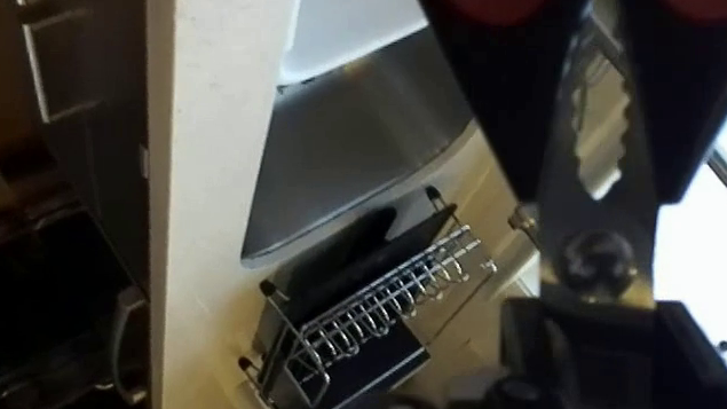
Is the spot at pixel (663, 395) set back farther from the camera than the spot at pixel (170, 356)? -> no
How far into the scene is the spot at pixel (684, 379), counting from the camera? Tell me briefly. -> Estimated at 0.134 m.
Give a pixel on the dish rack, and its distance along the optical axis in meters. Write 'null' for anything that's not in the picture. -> (377, 304), 1.249 m
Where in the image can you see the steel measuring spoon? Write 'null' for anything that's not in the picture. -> null
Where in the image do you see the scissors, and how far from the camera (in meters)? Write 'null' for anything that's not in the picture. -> (599, 228), 0.148 m
